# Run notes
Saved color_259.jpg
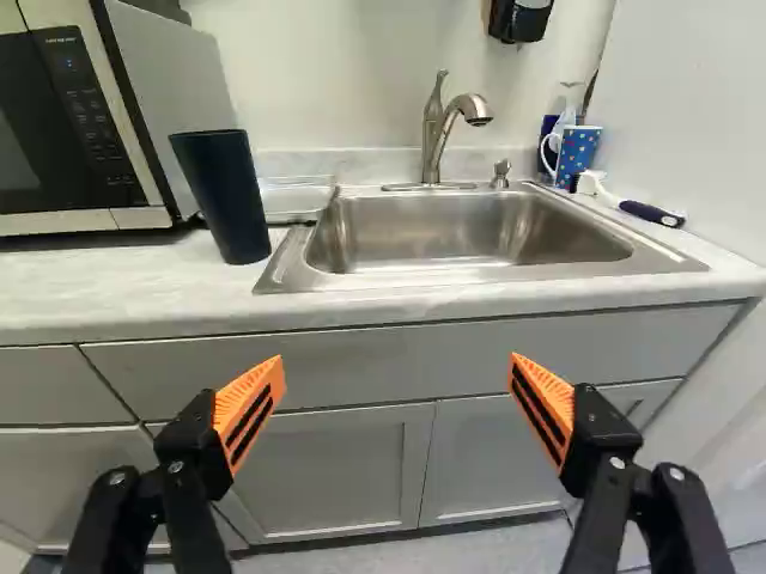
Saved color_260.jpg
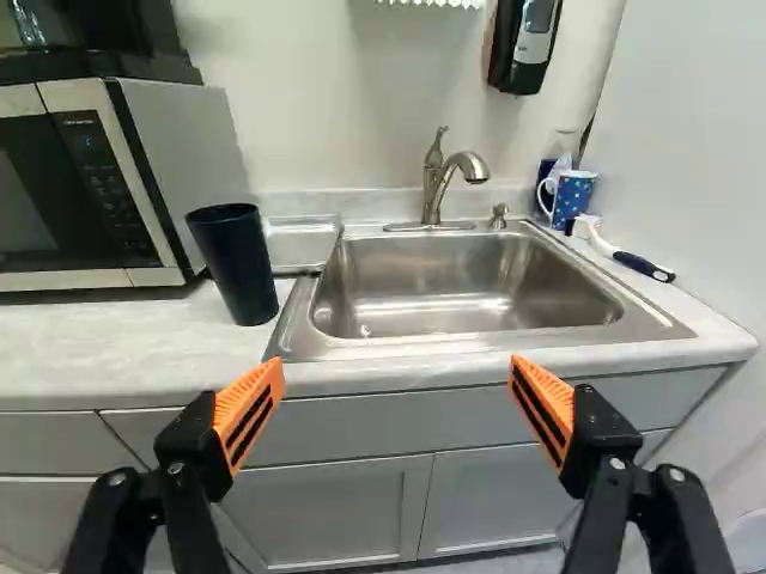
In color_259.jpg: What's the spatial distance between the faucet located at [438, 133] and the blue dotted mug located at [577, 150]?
34.8 centimetres.
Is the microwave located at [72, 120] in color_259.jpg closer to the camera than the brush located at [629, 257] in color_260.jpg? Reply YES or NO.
YES.
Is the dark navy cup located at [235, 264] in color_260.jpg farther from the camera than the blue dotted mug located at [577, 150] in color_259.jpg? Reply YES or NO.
NO.
